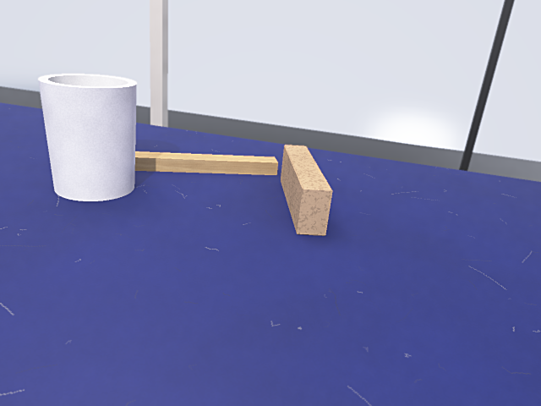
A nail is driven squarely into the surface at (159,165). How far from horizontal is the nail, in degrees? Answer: 0
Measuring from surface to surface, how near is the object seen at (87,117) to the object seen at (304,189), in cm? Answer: 10
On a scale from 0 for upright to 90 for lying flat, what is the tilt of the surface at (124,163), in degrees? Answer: 2
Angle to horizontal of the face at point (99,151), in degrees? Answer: 88
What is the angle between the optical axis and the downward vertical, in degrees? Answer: 68
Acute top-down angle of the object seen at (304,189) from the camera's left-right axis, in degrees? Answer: 85
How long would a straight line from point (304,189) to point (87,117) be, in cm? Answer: 12
